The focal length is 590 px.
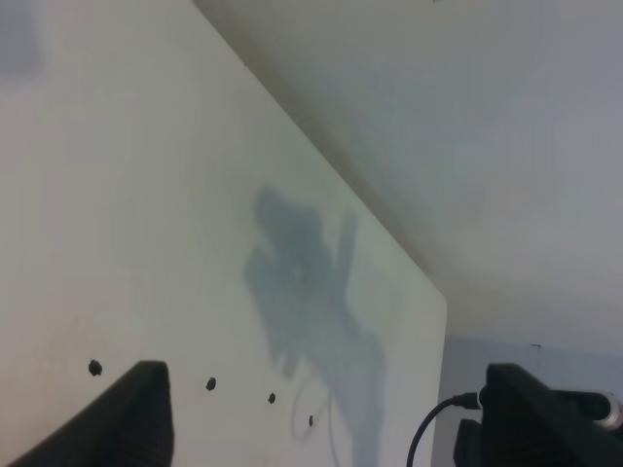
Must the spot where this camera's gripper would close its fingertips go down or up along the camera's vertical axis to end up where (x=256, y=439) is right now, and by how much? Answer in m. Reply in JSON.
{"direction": "down", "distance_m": 0.100}

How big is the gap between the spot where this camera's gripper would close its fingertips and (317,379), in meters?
0.338

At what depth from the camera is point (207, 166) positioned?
33.7 cm

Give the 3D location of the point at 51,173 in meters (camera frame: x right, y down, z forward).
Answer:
(-0.110, -0.026, 0.247)

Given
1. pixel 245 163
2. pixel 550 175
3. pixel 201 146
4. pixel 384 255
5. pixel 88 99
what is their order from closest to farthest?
pixel 88 99
pixel 201 146
pixel 245 163
pixel 550 175
pixel 384 255

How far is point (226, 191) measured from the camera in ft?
1.157

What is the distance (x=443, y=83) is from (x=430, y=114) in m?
0.036

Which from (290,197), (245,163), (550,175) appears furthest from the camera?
(550,175)

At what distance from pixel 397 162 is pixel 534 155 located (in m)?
0.117

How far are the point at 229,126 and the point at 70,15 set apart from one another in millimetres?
118

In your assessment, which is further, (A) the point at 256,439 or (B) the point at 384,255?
(B) the point at 384,255

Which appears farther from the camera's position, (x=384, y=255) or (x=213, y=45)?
(x=384, y=255)

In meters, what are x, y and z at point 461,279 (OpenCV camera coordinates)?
(0.185, 0.056, 0.756)

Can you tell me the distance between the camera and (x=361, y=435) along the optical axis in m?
0.526

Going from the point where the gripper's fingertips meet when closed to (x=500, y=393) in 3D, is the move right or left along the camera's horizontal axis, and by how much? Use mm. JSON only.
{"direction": "right", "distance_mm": 31}

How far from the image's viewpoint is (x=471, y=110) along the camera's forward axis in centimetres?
46.3

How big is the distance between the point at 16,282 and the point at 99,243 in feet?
0.145

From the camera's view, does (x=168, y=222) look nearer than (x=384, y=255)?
Yes

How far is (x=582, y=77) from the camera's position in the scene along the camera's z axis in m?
0.415

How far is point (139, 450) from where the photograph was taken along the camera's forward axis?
10.3 cm

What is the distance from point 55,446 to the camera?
0.087 meters

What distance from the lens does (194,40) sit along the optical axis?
0.335 meters

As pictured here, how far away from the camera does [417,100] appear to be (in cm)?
46.1

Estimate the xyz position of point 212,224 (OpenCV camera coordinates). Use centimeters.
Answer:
(-6.0, -0.7, 34.0)

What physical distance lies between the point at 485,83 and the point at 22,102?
1.044 feet

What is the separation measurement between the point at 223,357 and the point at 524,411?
26.6cm

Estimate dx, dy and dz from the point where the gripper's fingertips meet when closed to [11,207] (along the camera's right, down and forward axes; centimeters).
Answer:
(-12.2, -4.1, 10.8)
